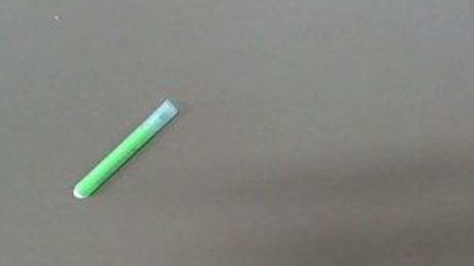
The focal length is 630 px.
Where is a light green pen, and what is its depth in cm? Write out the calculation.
Pixel: (113, 162)
Edge pixels: (76, 197), (173, 105)
Apparent size = √((173 − 76)² + (197 − 105)²) = 134 px
Physical size ≈ 13.3 cm
Distance = focal length × physical size / apparent size = 630 × 13.3 / 134 = 62.5 cm
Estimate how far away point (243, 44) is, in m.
0.59
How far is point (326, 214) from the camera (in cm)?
59.9
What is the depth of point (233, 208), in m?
0.61
